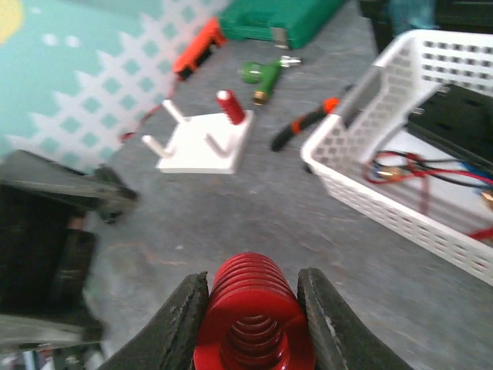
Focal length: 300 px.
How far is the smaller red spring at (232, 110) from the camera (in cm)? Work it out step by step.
Real size: about 6.0 cm
Opposite edges: (221, 90), (240, 123)
Size in pixels = sqrt((240 - 221)^2 + (123 - 90)^2) = 38 px
Depth = focal length * real size / size in pixels = 300 * 6.0 / 38 = 47.4 cm
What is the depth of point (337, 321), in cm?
6.0
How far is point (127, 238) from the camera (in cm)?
48.6
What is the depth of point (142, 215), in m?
0.500
